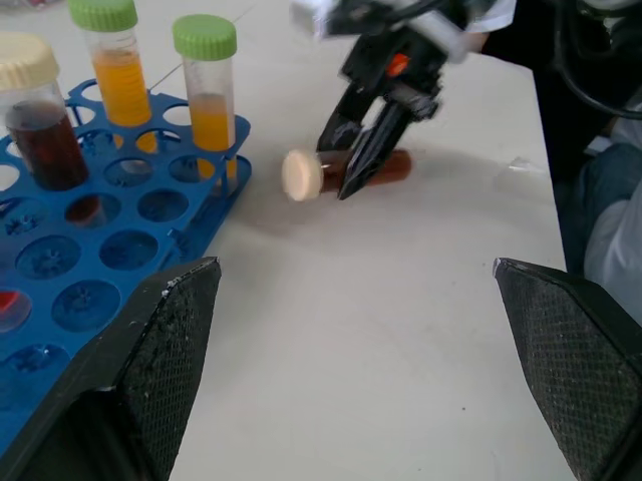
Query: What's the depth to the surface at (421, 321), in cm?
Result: About 25.7 centimeters.
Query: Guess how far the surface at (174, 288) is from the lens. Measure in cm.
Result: It's roughly 7.2 centimeters from the lens.
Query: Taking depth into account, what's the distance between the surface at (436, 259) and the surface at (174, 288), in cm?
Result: ~24.9 centimeters
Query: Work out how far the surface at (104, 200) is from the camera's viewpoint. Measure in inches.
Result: It's 9.1 inches away.
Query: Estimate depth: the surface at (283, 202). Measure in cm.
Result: Around 30.7 centimeters.
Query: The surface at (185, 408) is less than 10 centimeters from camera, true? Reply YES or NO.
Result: YES
